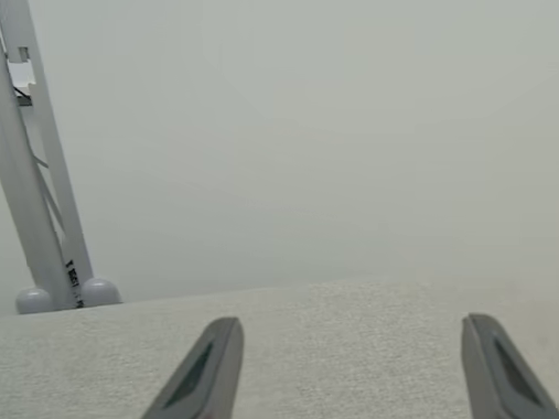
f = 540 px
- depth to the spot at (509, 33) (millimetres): 622
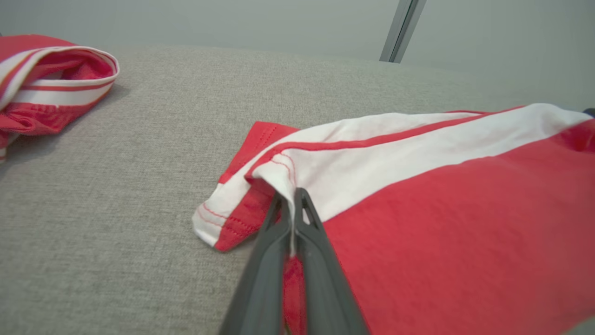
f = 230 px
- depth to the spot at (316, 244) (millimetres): 71
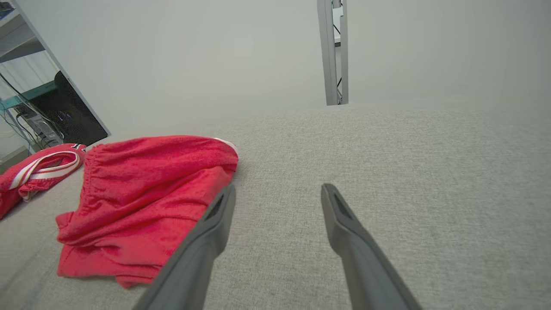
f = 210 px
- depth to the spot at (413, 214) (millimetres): 162
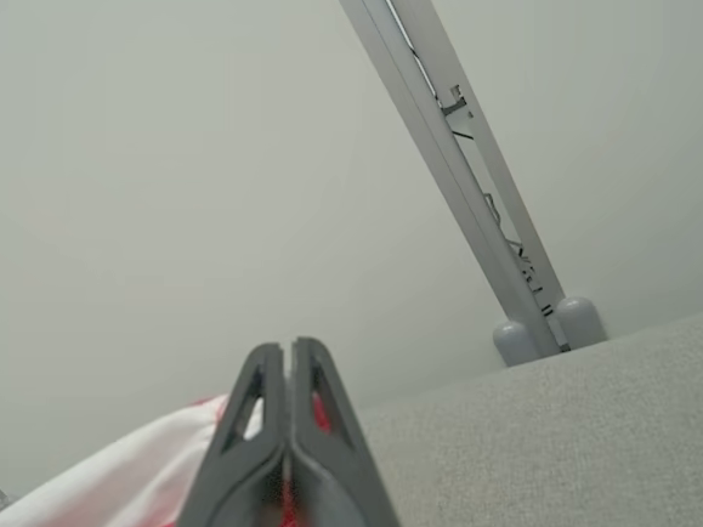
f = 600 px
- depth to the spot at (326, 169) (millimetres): 649
